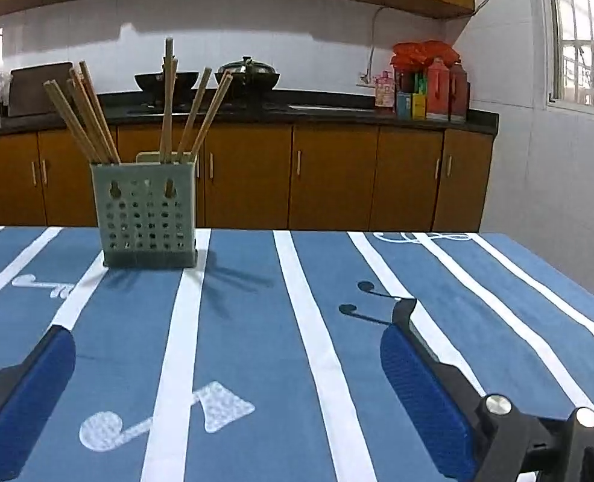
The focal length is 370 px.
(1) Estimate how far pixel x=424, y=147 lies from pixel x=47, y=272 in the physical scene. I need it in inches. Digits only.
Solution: 69.0
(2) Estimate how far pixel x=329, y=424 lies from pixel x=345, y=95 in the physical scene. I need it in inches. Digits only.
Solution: 85.1
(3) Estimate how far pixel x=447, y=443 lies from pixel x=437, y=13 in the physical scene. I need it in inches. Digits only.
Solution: 100.7
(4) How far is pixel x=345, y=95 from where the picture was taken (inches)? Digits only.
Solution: 84.6
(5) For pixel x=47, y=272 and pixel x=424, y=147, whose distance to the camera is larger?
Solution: pixel x=424, y=147
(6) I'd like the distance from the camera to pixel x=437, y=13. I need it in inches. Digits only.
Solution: 76.7
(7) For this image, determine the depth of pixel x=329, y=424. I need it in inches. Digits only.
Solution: 10.5
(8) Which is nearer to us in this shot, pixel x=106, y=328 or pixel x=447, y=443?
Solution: pixel x=447, y=443
